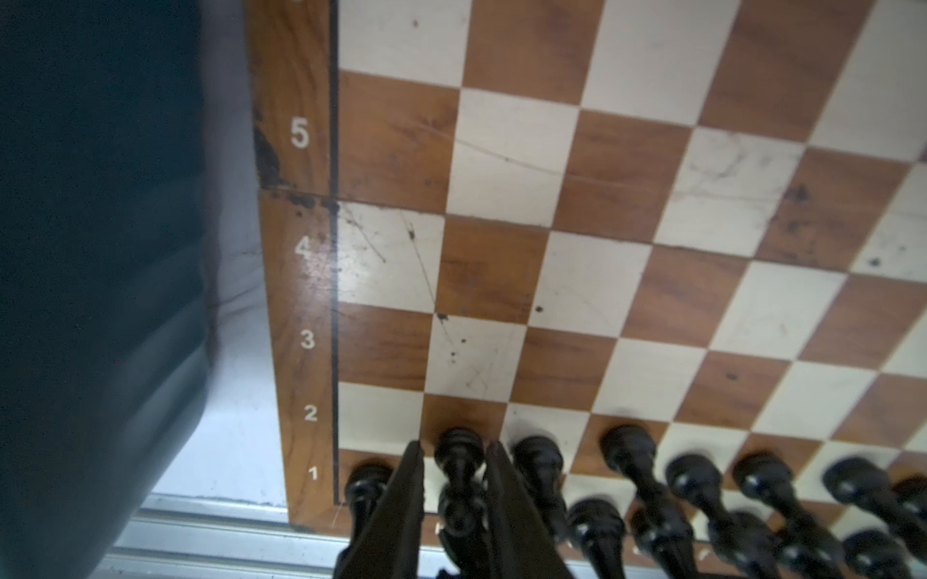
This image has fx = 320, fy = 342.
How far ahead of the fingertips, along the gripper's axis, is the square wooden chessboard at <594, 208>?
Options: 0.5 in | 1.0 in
0.5 in
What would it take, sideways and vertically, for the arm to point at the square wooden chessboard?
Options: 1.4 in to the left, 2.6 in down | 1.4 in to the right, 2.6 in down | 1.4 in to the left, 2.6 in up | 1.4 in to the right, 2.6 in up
1.4 in to the right, 2.6 in up
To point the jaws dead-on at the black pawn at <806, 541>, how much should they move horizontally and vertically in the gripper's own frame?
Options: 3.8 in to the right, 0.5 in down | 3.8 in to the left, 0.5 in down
3.8 in to the right, 0.5 in down
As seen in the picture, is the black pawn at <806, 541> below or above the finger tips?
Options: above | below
below
